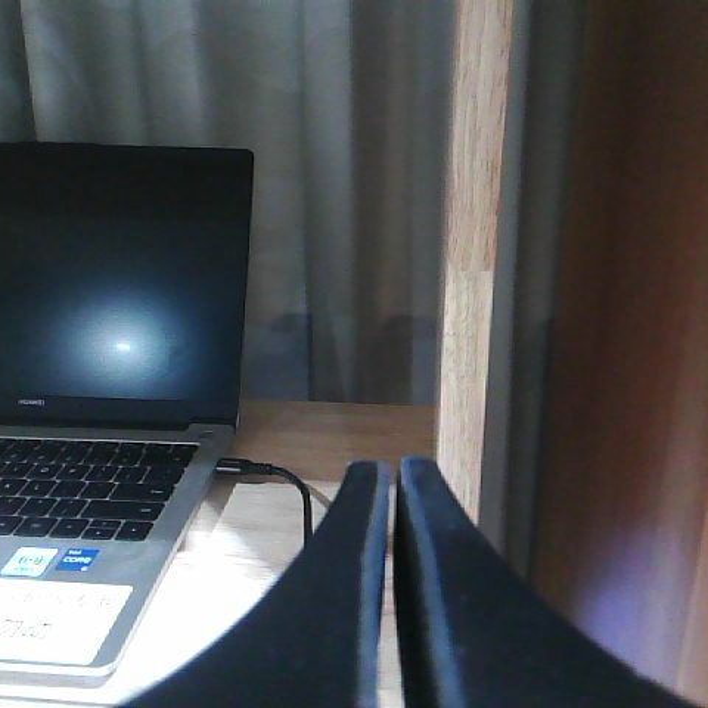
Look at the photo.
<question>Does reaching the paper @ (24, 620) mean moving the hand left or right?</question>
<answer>left</answer>
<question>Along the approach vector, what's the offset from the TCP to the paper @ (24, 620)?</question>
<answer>approx. 18.2 cm</answer>
